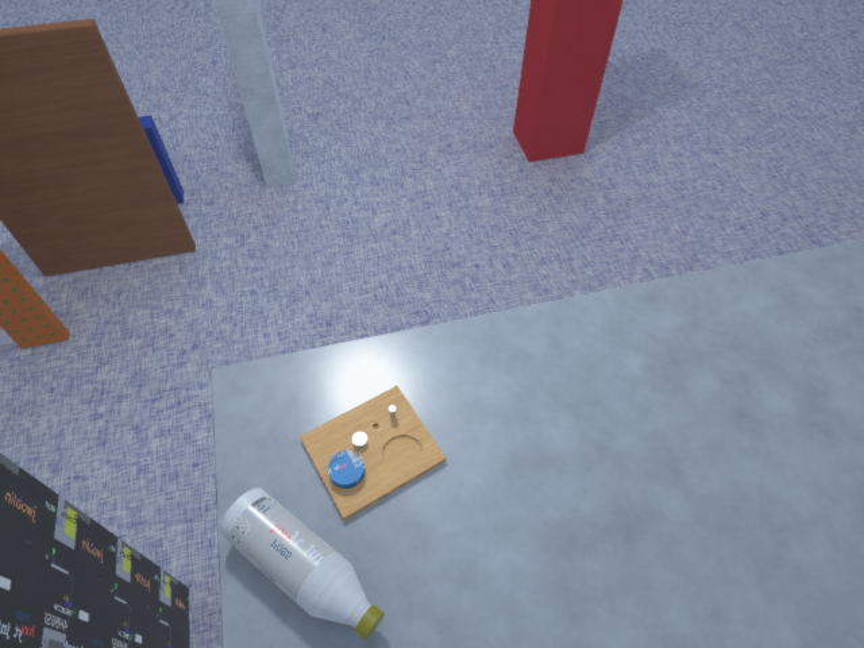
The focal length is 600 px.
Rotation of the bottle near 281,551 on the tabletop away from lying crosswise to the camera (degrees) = 37
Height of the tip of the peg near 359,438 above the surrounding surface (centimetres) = 1.0
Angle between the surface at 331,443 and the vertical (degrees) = 90
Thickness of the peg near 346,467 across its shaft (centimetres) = 4.1
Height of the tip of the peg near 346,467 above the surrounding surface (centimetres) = 1.4
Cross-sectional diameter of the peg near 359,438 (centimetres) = 1.8
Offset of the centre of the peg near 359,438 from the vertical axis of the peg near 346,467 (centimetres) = 4.0
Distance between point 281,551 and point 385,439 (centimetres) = 18.0
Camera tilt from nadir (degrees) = 36
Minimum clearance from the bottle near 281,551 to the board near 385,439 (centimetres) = 3.7
